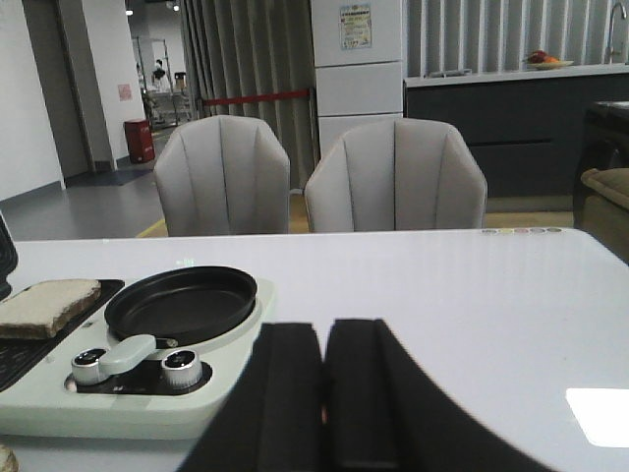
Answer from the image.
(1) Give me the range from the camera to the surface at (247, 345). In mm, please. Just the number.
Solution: 471
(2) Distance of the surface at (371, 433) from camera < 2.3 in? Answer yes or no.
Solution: No
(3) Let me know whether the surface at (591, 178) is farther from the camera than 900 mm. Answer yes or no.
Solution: Yes
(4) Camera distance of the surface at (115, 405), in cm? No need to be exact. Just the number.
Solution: 40
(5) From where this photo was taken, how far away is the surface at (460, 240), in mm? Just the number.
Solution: 859
